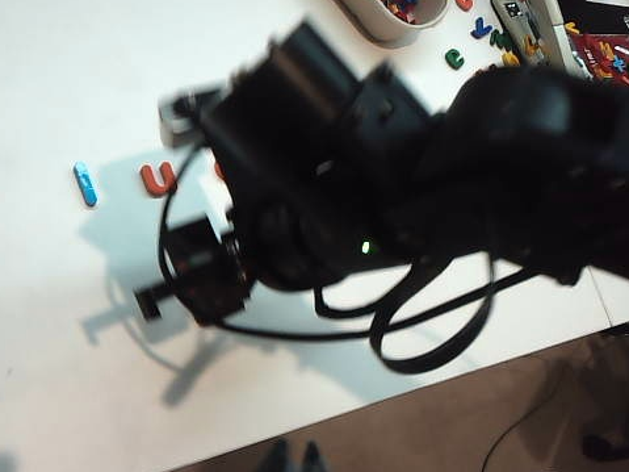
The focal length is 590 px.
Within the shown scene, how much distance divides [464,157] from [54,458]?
313 mm

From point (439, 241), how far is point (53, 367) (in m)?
0.28

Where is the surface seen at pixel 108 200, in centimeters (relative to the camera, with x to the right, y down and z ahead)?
(-14.7, -2.5, 43.7)

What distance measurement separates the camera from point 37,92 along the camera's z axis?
1.446 feet

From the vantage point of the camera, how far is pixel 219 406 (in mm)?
421

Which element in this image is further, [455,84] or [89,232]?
[455,84]

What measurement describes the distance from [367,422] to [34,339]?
3.442ft

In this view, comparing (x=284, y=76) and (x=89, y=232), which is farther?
(x=89, y=232)

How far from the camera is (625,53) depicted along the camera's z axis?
2.762 feet

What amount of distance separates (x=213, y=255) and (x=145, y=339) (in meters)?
0.13

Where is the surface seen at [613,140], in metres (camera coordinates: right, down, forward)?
(0.095, -0.030, 0.184)

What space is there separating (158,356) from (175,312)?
0.03m

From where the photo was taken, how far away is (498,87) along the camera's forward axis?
200mm

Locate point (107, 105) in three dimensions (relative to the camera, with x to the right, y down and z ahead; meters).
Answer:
(-0.156, -0.098, 0.461)

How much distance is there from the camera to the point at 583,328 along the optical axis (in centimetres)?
61.3

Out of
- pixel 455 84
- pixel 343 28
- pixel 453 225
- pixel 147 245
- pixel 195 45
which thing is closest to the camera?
pixel 453 225

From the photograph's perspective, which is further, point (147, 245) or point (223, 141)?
point (147, 245)

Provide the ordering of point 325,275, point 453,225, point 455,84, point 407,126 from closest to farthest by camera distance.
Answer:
point 453,225, point 407,126, point 325,275, point 455,84

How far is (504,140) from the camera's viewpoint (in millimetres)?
179

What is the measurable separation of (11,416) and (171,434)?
0.310ft

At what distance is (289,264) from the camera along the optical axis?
302 millimetres

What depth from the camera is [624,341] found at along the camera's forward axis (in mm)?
1803

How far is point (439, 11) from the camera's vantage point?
24.52 inches
